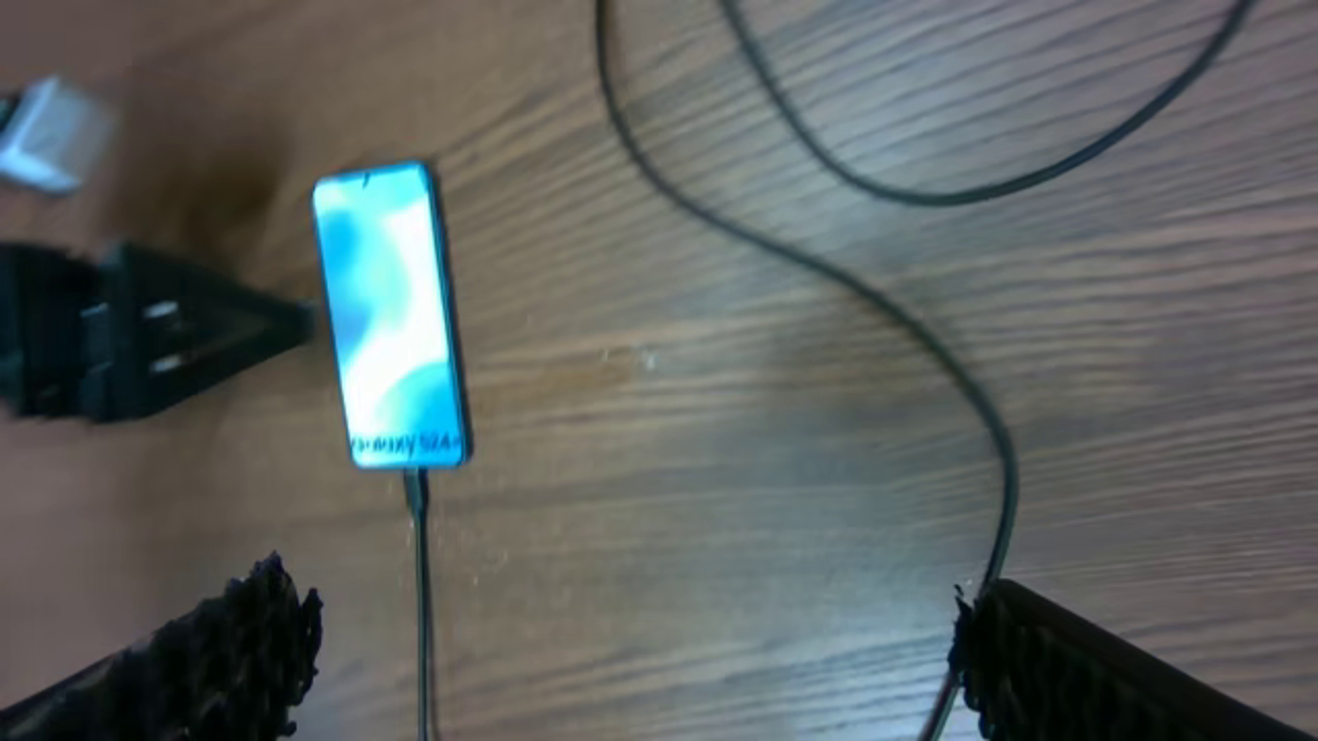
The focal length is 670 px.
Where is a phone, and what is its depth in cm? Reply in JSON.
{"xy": [373, 204], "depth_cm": 34.3}
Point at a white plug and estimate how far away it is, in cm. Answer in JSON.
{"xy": [56, 124], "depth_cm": 26.1}
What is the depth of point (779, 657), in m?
0.325
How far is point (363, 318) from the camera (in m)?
0.355
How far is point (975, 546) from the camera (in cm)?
29.2
